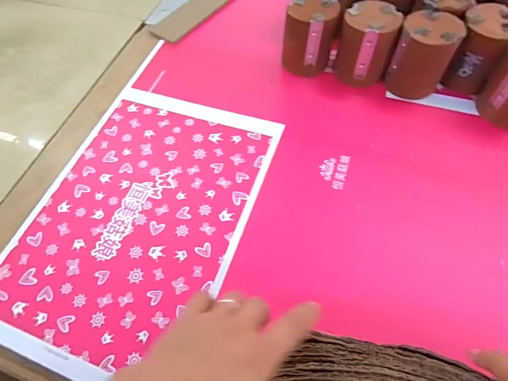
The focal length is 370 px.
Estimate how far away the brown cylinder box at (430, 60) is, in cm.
54.0
